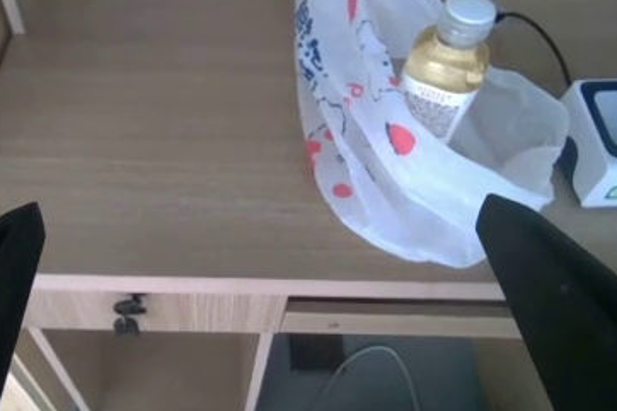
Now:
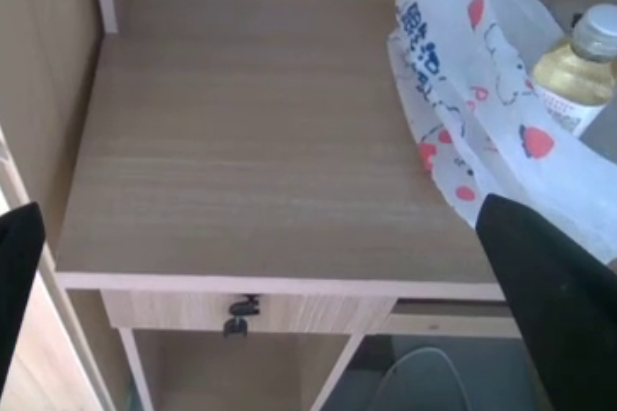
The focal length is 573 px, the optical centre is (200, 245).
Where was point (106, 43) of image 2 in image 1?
[12, 44]
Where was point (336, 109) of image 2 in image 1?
[235, 108]
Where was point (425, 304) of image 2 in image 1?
[315, 302]
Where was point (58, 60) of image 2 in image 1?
out of view
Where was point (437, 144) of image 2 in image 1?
[322, 141]
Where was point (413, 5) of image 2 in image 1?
[303, 2]
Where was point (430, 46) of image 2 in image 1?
[314, 43]
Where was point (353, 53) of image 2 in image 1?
[260, 51]
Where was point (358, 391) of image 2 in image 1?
[306, 390]
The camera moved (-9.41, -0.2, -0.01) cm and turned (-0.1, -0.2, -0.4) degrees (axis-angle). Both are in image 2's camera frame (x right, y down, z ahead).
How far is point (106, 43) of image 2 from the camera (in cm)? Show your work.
In image 1: (12, 44)
Lens distortion: small
With the camera's turn undone = (12, 44) rotated by (0.1, 0.2, 0.4) degrees = (16, 42)
Parallax in x = 16 − 106 = -90 px
Pixels from centre = 16 − 200 = -184 px
Depth = (focal length × move right − pixels from centre × move ahead) / parallax = (573 × (-9.41) − (-184) × (-0.01)) / (-90) = (-5391.93 − 1.84) / (-90) = -5393.77 / (-90) = 59.9 cm
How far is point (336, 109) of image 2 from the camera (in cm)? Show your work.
In image 1: (235, 108)
Lens distortion: small
With the camera's turn undone = (235, 108) rotated by (0.1, 0.2, 0.4) degrees = (238, 107)
Parallax in x = 238 − 336 = -98 px
Pixels from centre = 238 − 200 = 38 px
Depth = (focal length × move right − pixels from centre × move ahead) / parallax = (573 × (-9.41) − 38 × (-0.01)) / (-98) = (-5391.93 − (-0.38)) / (-98) = -5391.55 / (-98) = 55.0 cm
